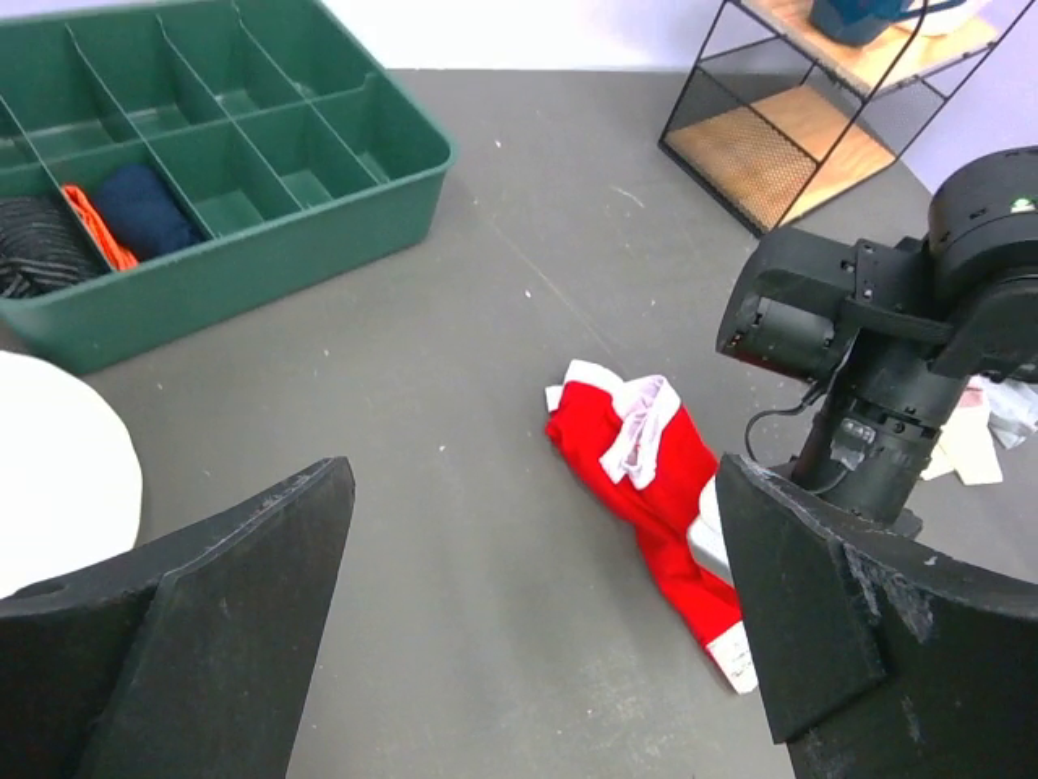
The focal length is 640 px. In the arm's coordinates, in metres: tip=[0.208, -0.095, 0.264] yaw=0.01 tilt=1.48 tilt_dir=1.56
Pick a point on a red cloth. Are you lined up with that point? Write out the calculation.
Red cloth: pixel (586, 426)
Spot straight below the gripper: (422, 674)
Offset right in the image ≈ 0.095 m
Offset up in the image ≈ 0.162 m
Image right, in the arm's axes = (cos(yaw), sin(yaw)) = (cos(0.01), sin(0.01)) = (1.000, 0.010)
Image up, in the arm's axes = (-sin(yaw), cos(yaw)) = (-0.010, 1.000)
Move = offset right × image right + offset up × image up = 0.095 × (1.000, 0.010) + 0.162 × (-0.010, 1.000) = (0.093, 0.163) m
New position = tip + move = (0.208, -0.095) + (0.093, 0.163) = (0.301, 0.068) m
Distance to move = √(0.093² + 0.163²) = 0.188 m
Lined up (within 0.02 m)? 0.188 ≥ 0.02, so no
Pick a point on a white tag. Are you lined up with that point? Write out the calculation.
White tag: pixel (730, 649)
Spot straight below the gripper: (422, 674)
Offset right in the image ≈ 0.190 m
Offset up in the image ≈ 0.023 m
Image right, in the arm's axes = (cos(yaw), sin(yaw)) = (cos(0.01), sin(0.01)) = (1.000, 0.010)
Image up, in the arm's axes = (-sin(yaw), cos(yaw)) = (-0.010, 1.000)
Move = offset right × image right + offset up × image up = 0.190 × (1.000, 0.010) + 0.023 × (-0.010, 1.000) = (0.190, 0.025) m
New position = tip + move = (0.208, -0.095) + (0.190, 0.025) = (0.398, -0.070) m
Distance to move = √(0.190² + 0.025²) = 0.192 m
Lined up (within 0.02 m)? 0.192 ≥ 0.02, so no
